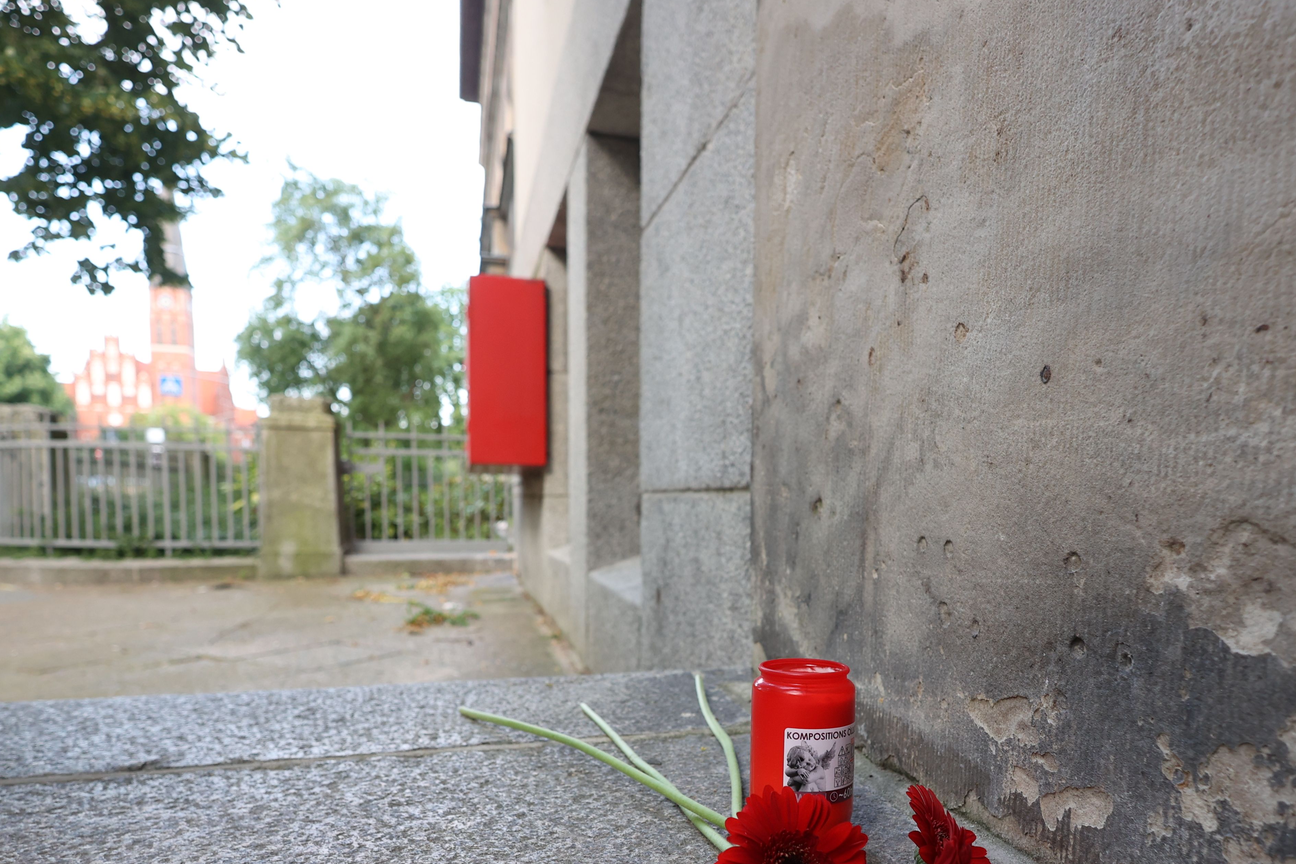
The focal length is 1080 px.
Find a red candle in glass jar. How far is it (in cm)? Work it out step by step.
Position in the image: (803, 730)
Opposite edges: (790, 659), (831, 820)
Apparent size = sqrt((831 - 790)^2 + (820 - 659)^2) = 166 px
True size: about 12.0 cm
Distance = focal length * true size / apparent size = 1080 * 12.0 / 166 = 78.1 cm
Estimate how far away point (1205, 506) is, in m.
0.697
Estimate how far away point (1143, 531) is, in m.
0.718
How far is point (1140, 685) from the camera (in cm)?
72.0
